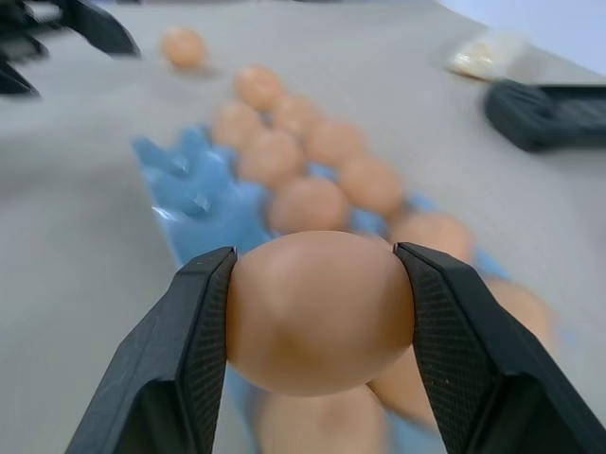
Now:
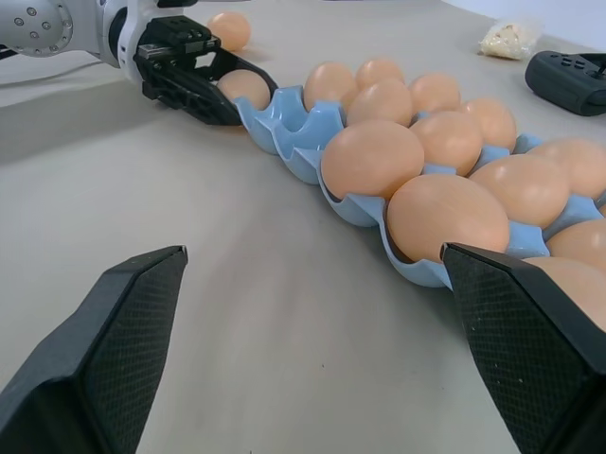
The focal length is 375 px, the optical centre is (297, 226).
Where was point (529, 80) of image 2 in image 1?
[487, 110]
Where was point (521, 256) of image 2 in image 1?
hidden
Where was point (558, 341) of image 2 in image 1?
on the gripper
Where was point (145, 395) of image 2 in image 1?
on the gripper
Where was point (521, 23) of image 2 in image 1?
[496, 40]
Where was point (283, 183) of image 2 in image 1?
hidden
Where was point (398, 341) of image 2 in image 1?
hidden
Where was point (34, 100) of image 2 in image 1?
out of view
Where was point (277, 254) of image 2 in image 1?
[135, 318]
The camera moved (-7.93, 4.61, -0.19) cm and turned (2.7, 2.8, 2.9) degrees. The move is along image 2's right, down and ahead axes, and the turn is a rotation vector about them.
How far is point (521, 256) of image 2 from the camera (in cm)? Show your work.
Same point in image 1: hidden, so can't triangulate
Depth by eye: about 15.2 cm
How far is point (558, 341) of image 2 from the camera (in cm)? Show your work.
Same point in image 1: it moves with the camera, so can't triangulate
Depth by eye: about 6.0 cm
